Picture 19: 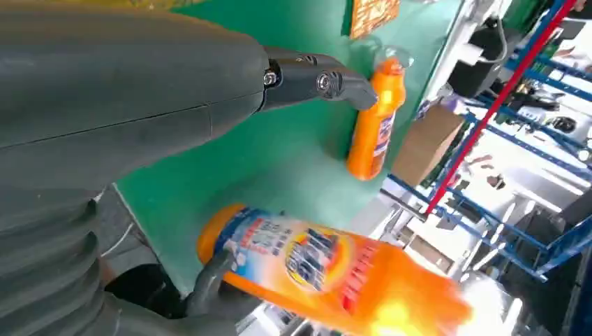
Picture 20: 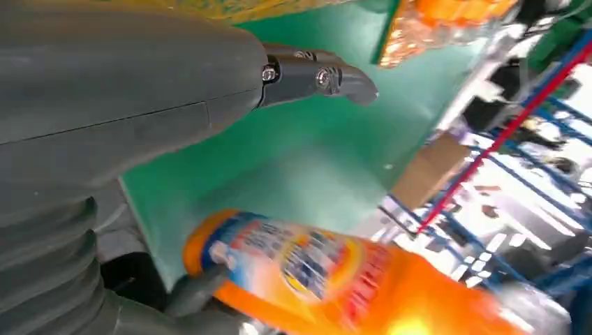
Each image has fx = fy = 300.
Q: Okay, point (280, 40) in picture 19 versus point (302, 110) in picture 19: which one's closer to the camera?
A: point (280, 40) in picture 19
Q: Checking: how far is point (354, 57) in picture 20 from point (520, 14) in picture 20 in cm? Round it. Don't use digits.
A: forty-nine centimetres
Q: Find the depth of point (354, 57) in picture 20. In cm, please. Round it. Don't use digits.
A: thirty-six centimetres
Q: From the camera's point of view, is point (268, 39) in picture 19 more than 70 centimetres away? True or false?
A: false
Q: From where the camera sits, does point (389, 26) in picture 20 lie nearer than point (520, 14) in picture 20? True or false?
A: true
